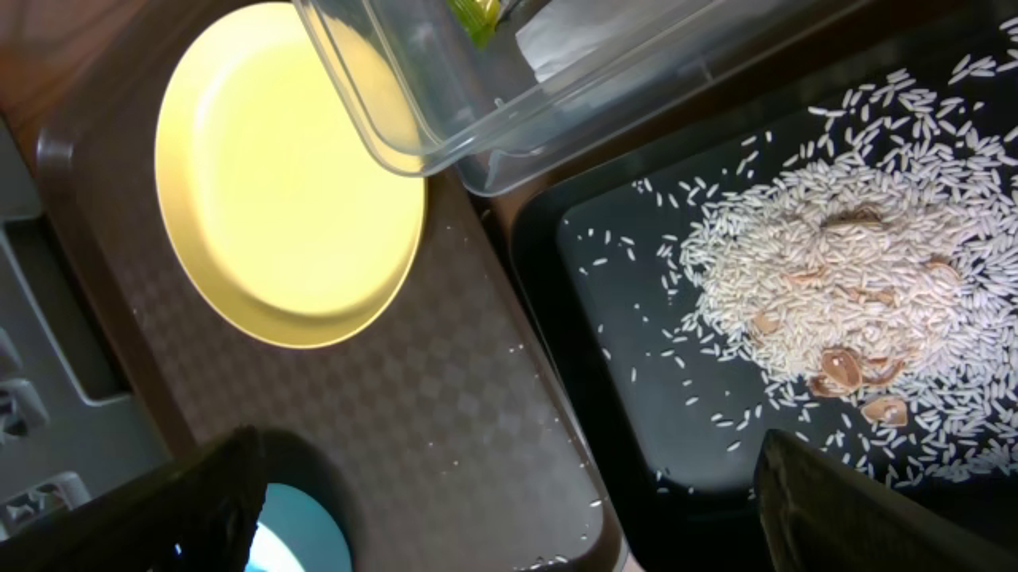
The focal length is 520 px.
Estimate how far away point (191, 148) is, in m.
0.316
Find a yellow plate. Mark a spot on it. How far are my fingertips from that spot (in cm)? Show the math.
Where the fingertips would meet: at (503, 473), depth ≈ 9.5 cm
Yellow plate: at (295, 221), depth ≈ 30.5 cm
Ahead = object depth - fingertip depth = 30.5 - 9.5 = 21.0 cm
Right of the fingertips ≈ -12.4 cm
Down from the fingertips ≈ -7.2 cm
Straight-line distance = √(ahead² + right² + down²) = √(21.0² + (-12.4)² + (-7.2)²) = 25.4 cm
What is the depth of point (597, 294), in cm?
25.0
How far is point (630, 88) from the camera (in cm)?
22.0
